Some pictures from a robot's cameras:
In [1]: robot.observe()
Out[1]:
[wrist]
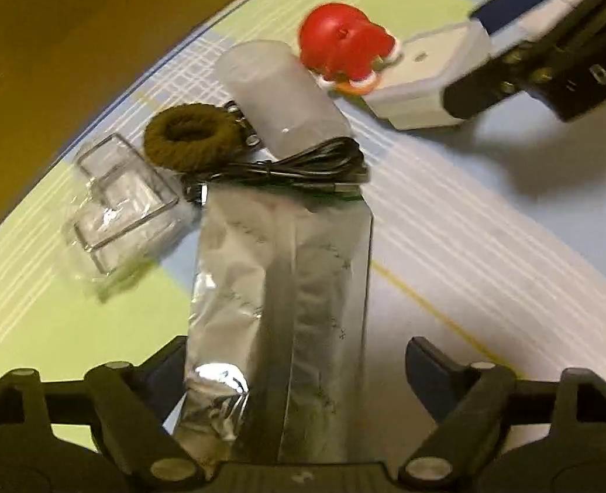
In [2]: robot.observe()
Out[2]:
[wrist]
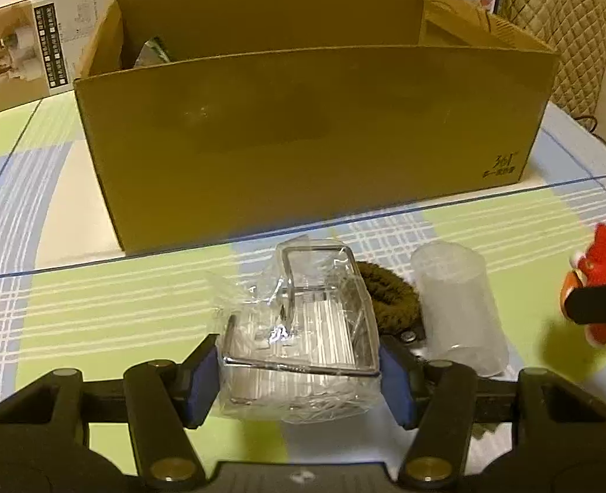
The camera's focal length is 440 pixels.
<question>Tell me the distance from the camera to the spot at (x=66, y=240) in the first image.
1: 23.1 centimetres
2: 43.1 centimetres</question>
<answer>1</answer>
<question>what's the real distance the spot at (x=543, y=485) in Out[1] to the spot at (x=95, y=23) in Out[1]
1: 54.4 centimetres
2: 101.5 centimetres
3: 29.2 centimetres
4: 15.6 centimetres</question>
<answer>3</answer>
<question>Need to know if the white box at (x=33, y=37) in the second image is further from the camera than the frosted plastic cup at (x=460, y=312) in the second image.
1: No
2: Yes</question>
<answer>2</answer>
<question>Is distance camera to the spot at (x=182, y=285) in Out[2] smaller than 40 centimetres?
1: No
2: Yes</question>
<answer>2</answer>
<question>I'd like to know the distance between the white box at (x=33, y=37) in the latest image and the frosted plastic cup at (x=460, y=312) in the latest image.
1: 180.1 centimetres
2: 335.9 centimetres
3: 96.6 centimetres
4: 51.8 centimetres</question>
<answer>4</answer>
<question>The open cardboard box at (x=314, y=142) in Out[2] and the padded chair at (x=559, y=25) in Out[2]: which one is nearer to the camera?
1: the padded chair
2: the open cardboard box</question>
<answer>2</answer>
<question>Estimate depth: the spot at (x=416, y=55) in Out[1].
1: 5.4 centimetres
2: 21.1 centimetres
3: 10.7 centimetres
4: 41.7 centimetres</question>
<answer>2</answer>
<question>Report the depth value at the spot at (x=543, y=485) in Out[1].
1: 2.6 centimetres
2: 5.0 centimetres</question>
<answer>2</answer>
